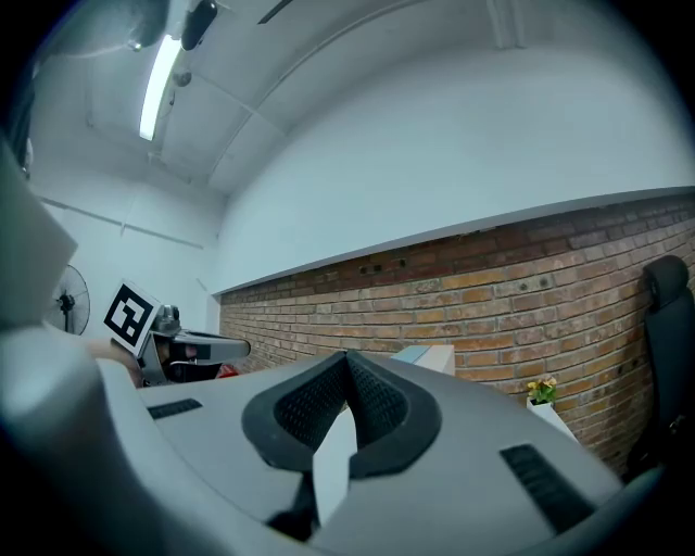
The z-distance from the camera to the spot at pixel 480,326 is 0.48 m.
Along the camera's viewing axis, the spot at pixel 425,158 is 0.56 m out.
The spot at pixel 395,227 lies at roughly 0.58 m from the camera.
